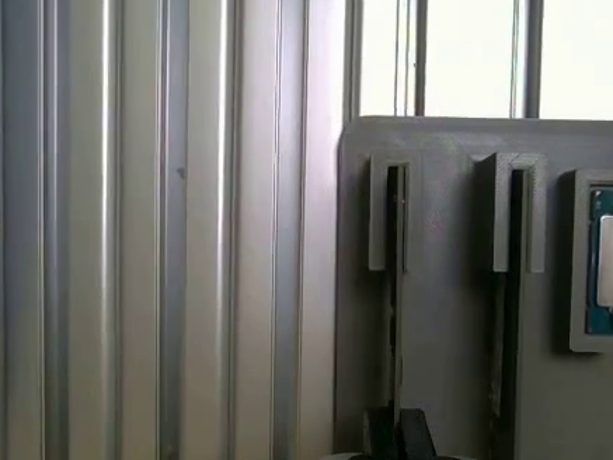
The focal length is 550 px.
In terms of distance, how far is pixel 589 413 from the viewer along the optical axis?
175mm

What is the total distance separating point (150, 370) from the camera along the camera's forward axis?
0.193 meters

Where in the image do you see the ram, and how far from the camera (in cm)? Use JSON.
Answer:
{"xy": [393, 293], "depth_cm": 17.6}

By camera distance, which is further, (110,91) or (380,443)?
(110,91)

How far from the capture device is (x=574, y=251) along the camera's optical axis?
0.550 feet

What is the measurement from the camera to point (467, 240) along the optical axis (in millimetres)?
180

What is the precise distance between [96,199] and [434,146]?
116 millimetres

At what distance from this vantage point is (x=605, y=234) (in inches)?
6.49

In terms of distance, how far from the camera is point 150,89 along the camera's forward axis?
0.645 ft

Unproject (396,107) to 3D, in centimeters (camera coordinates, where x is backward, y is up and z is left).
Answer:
(-19.1, 4.2, -3.1)

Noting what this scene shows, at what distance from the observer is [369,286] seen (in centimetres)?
18.5

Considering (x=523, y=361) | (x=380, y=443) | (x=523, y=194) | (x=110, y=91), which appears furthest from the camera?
(x=110, y=91)

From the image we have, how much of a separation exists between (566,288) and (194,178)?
5.09 inches

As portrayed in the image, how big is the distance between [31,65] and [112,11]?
0.109ft

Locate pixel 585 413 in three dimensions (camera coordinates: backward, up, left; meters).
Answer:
(-0.175, -0.062, -0.094)

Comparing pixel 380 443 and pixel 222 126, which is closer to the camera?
pixel 380 443

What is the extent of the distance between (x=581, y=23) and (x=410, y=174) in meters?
0.088

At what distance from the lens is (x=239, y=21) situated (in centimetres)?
19.6
